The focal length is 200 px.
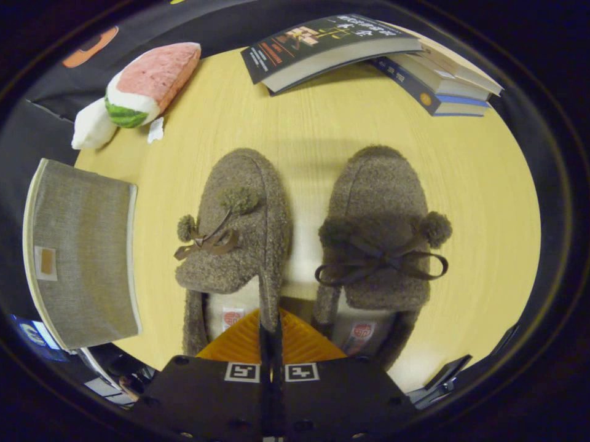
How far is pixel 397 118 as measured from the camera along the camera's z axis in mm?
192

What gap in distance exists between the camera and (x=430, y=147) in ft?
0.59

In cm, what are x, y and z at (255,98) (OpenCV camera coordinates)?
(-5.2, -20.3, 22.8)

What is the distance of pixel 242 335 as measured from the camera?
94mm

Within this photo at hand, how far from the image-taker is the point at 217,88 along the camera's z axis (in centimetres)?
24.7

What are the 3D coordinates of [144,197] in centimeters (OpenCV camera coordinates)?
(-21.6, -4.0, 22.4)

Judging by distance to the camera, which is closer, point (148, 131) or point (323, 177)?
point (323, 177)

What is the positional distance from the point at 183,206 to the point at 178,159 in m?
0.09

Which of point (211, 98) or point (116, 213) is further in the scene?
point (211, 98)

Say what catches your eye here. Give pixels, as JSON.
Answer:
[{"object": "storage box", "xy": [85, 257]}]

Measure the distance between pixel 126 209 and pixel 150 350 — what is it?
27.1 centimetres

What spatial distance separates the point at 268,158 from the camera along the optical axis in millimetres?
206

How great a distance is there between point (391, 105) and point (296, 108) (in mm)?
130

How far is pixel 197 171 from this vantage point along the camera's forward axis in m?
0.22

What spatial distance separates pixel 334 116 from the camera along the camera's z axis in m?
0.20

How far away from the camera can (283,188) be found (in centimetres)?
19.8

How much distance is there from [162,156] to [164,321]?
10.94 inches

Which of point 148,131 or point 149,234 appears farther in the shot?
point 148,131
